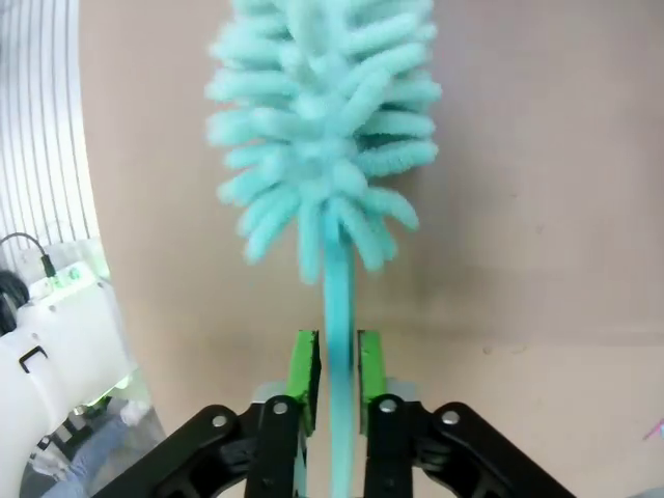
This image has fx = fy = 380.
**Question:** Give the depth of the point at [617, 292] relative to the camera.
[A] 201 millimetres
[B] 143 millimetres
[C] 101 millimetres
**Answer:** A

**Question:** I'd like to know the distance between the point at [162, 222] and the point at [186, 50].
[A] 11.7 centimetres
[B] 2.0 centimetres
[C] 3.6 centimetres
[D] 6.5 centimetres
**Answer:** A

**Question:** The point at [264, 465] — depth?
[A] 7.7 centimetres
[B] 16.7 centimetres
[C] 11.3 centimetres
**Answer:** A

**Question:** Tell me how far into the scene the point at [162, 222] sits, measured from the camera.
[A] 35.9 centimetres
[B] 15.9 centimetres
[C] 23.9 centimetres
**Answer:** C

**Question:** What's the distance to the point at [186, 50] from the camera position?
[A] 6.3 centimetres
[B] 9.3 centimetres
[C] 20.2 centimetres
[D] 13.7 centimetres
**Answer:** C

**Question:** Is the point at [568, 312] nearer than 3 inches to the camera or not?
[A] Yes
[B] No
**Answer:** B

